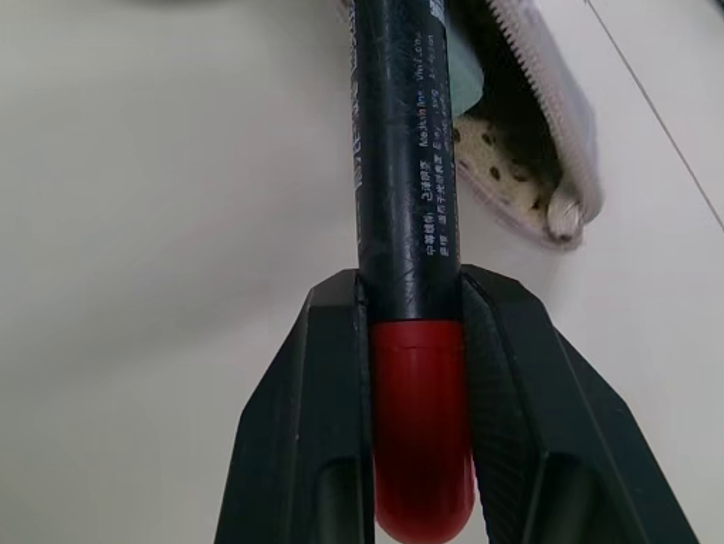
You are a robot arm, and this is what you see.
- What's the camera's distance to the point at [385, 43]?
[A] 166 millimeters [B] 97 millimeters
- B
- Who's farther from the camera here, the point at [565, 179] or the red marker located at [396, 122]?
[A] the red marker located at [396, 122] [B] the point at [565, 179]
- B
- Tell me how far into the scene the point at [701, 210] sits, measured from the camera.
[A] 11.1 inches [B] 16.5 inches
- A
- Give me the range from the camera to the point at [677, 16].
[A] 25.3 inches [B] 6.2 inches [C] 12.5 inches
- C
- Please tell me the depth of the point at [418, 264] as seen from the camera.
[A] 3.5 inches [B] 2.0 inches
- A
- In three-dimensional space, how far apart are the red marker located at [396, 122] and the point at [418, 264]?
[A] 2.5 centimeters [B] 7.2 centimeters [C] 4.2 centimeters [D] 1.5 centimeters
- A
